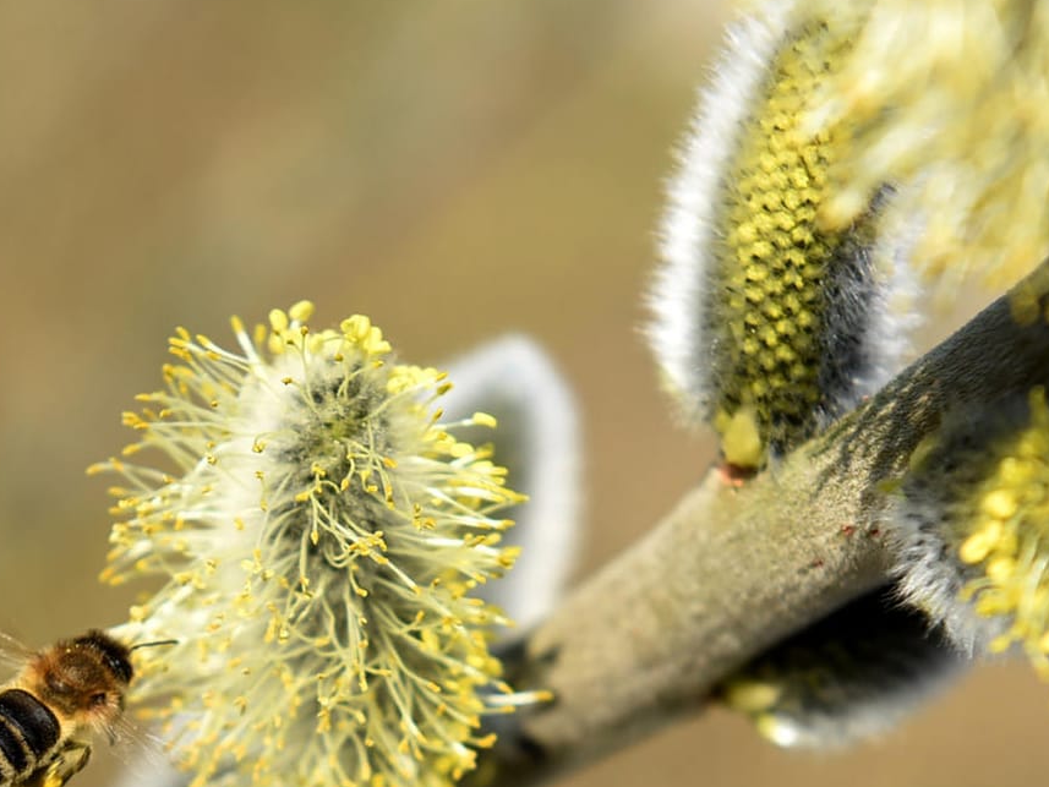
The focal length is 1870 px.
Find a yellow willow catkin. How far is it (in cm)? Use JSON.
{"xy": [312, 579], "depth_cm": 9.6}
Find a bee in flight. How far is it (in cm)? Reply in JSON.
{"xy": [36, 720], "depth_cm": 11.4}
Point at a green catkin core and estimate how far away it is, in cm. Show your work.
Position in the image: (777, 260)
Opposite edges: (754, 466), (802, 31)
Size in pixels = √((802 - 754)² + (466 - 31)²) = 438 px
Physical size ≈ 2.1 cm
Depth = focal length × physical size / size in pixels = 1870 × 2.1 / 438 = 9.0 cm
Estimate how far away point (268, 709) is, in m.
0.097
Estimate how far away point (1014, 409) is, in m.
0.083
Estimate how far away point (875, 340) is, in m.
0.093
